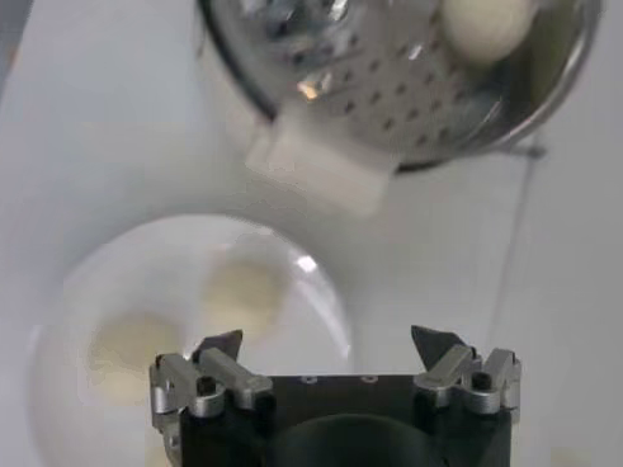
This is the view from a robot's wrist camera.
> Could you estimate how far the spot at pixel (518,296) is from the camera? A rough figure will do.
55 centimeters or so.
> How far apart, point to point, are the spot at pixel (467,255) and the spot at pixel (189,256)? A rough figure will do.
Best guess: 34 centimeters.
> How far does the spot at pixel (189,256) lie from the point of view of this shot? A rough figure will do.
I'd estimate 41 centimeters.
